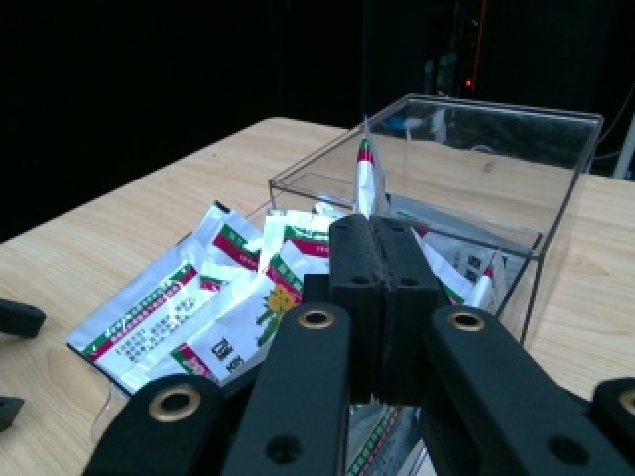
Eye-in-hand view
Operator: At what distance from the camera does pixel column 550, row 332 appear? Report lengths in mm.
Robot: Its depth is about 283 mm.
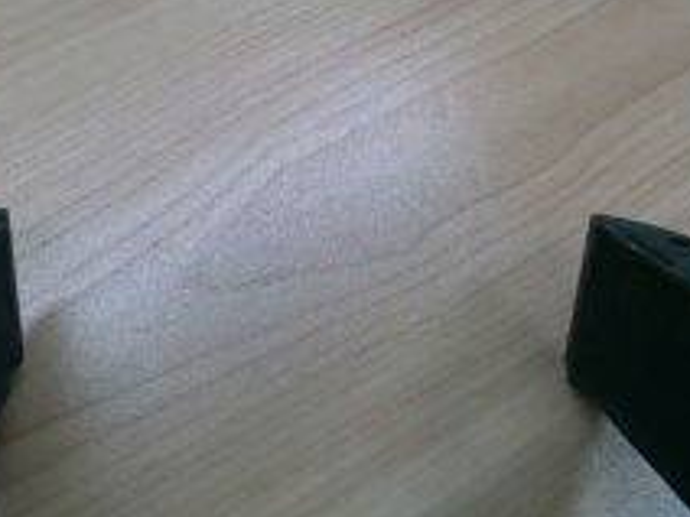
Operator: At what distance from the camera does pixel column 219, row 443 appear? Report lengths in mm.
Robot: Its depth is about 101 mm.
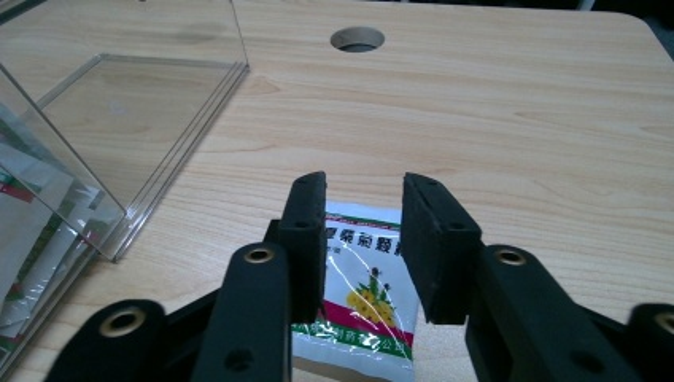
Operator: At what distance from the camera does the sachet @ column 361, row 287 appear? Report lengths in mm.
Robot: Its depth is about 154 mm.
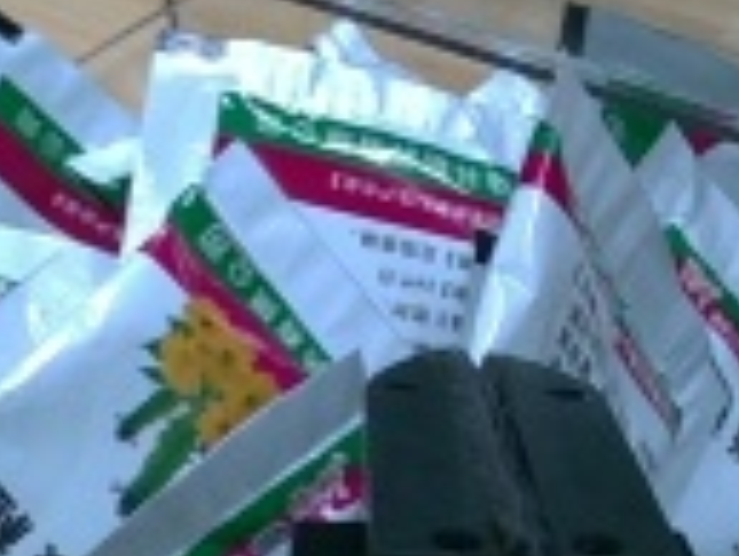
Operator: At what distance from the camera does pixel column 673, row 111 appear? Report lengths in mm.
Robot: Its depth is about 175 mm.
